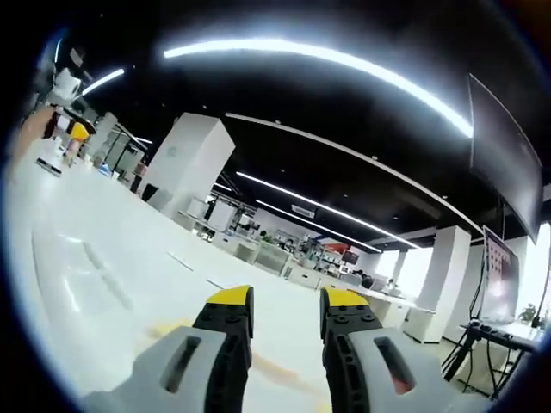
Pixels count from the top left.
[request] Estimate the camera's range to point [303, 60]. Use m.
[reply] about 1.55m
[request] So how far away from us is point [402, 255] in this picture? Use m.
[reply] about 4.50m
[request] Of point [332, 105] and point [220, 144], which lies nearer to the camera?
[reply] point [332, 105]
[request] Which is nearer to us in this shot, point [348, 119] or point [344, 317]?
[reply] point [344, 317]
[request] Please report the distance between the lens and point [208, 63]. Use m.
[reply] about 1.86m
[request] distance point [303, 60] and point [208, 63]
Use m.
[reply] about 1.47m
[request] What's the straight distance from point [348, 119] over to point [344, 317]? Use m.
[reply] about 2.57m
